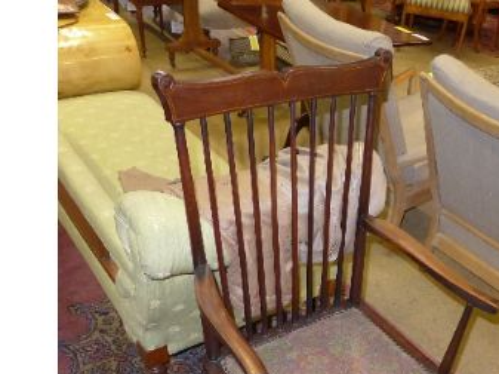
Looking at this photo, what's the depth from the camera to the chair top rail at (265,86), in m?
1.545 m
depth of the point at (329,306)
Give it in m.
1.934 m
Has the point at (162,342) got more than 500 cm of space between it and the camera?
No
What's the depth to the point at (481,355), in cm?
242.4 cm
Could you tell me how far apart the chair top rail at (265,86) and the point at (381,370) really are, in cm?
71.1 cm
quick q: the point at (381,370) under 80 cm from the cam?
No
